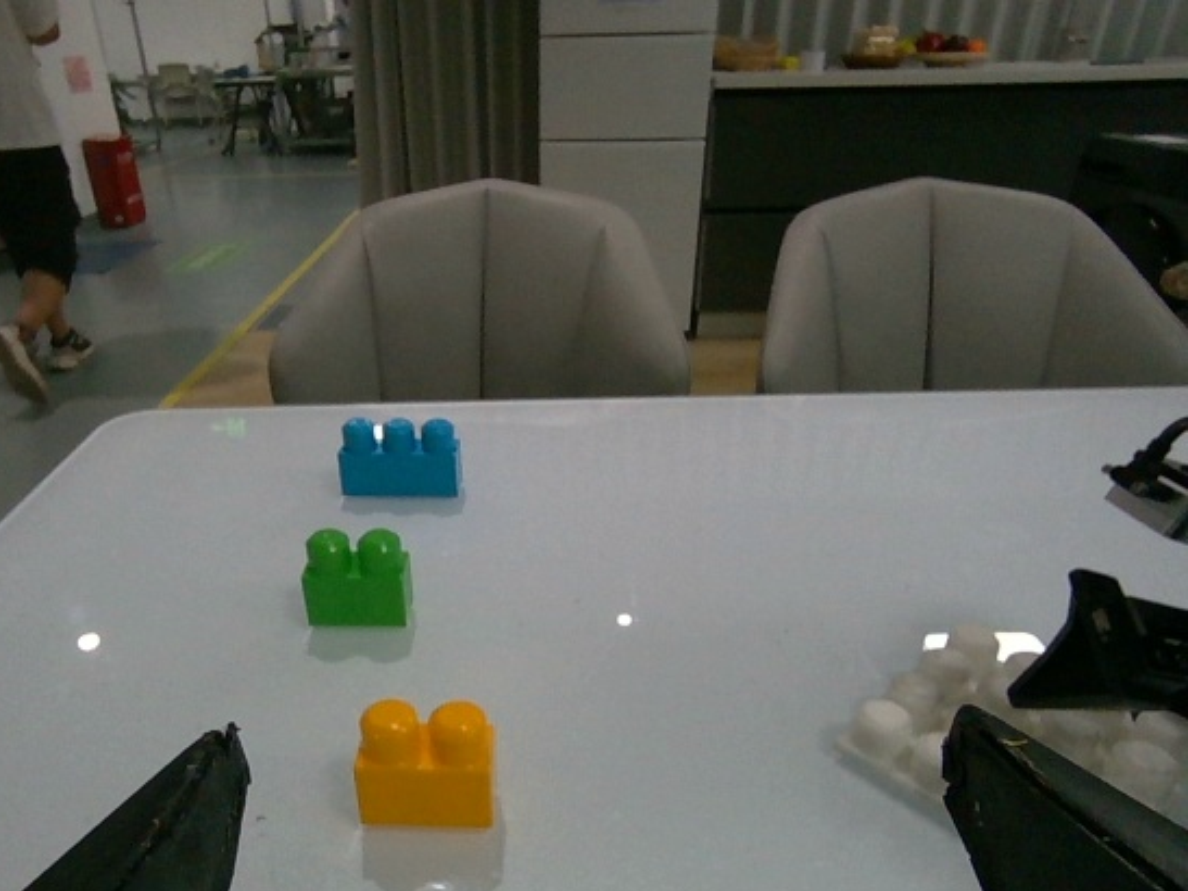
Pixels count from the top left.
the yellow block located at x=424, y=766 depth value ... 16 inches
